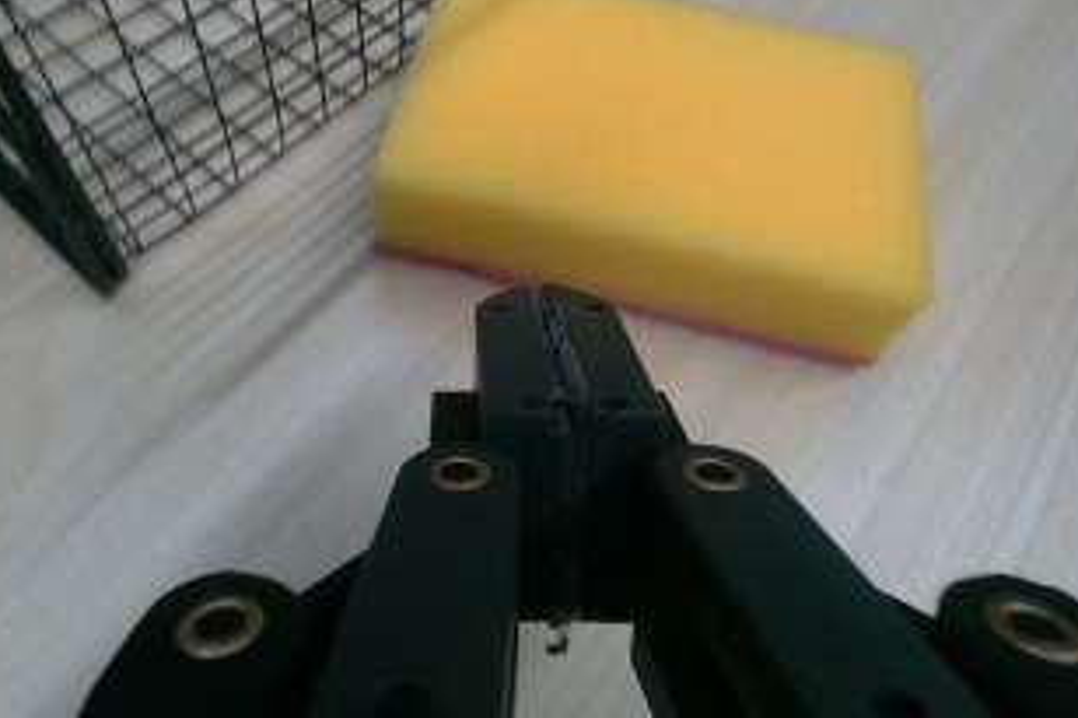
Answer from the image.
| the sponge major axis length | 108 mm |
